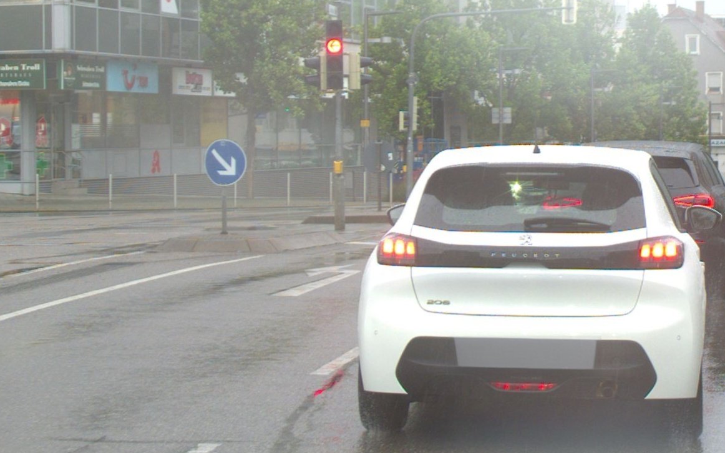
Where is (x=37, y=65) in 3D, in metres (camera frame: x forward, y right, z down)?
(64.28, -9.76, -4.81)

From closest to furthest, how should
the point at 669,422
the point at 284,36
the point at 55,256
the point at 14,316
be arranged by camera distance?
the point at 669,422 < the point at 14,316 < the point at 55,256 < the point at 284,36

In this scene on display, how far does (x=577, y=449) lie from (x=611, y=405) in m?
0.29

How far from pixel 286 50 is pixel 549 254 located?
59.1 m

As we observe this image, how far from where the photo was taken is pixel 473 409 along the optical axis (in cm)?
1007

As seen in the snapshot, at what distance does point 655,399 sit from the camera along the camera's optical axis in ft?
32.3

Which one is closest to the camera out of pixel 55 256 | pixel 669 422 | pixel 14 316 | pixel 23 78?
pixel 669 422

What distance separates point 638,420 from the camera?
9836mm

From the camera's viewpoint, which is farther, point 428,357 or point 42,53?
point 42,53

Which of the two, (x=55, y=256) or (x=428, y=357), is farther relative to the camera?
(x=55, y=256)

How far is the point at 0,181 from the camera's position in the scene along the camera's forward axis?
6640cm

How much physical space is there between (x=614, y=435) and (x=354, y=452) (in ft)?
4.40

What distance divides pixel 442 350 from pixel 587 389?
704 mm

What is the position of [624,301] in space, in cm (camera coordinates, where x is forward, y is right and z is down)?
(988, 121, 34)

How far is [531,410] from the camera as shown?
32.3ft

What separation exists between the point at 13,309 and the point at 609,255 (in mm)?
8363

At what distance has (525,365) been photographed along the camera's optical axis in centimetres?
984

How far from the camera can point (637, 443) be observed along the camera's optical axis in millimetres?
9828

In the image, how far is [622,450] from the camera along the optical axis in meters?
9.84

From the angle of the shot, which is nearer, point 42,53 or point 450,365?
point 450,365

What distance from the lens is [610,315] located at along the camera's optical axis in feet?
32.4

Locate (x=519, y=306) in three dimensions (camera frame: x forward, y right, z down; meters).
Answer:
(9.92, 0.73, 0.37)

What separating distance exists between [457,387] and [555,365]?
463mm
